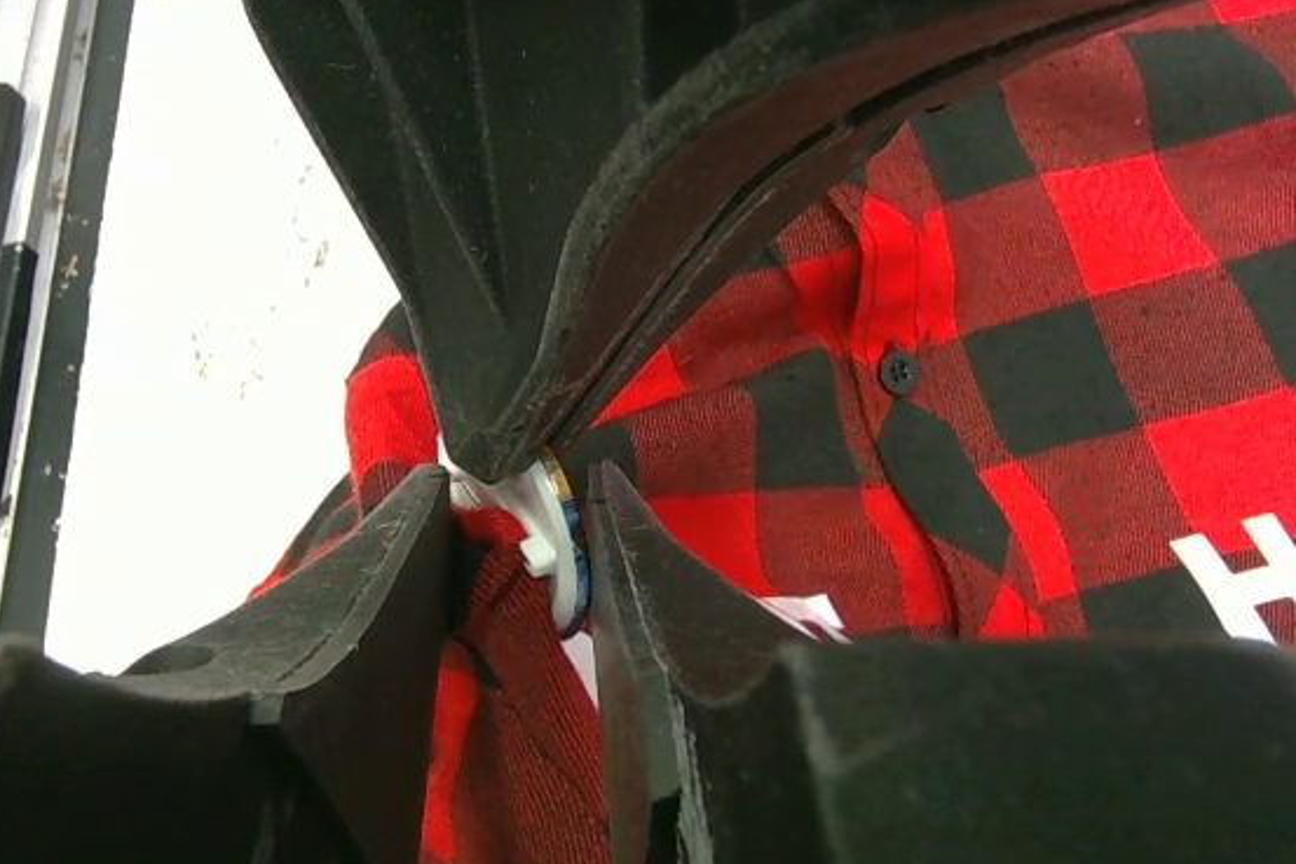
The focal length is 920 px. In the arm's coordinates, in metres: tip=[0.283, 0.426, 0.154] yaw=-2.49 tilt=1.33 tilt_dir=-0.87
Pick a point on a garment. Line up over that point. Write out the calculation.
Garment: pixel (1065, 244)
Going straight down, the gripper lands at: (514, 489)
Gap right in the image ≈ 0.134 m
Gap up in the image ≈ 0.095 m
Image right, in the arm's axes = (cos(yaw), sin(yaw)) = (cos(-2.49), sin(-2.49)) = (-0.795, -0.606)
Image up, in the arm's axes = (-sin(yaw), cos(yaw)) = (0.606, -0.795)
Move = gap right × image right + gap up × image up = 0.134 × (-0.795, -0.606) + 0.095 × (0.606, -0.795) = (-0.049, -0.157) m
Goal = tip + move = (0.283, 0.426) + (-0.049, -0.157) = (0.234, 0.269) m
Distance to move = √((-0.049)² + (-0.157)²) = 0.164 m
Lined up before the move (within 0.02 m)? 0.164 ≥ 0.02, so no
